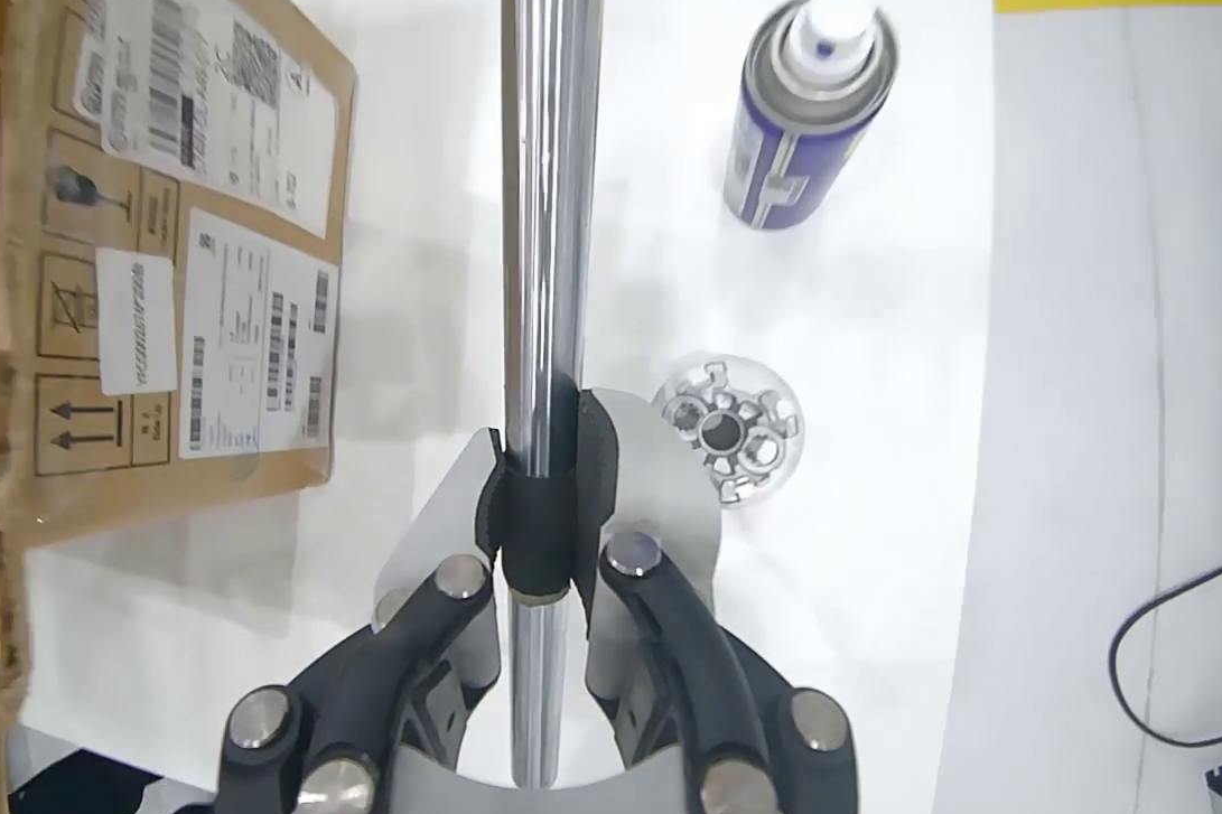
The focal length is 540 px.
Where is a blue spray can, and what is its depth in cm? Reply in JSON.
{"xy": [807, 120], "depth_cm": 15.5}
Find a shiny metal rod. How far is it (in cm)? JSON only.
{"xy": [546, 150], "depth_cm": 9.4}
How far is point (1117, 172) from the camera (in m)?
0.665
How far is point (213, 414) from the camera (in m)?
0.224
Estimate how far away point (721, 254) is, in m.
0.256
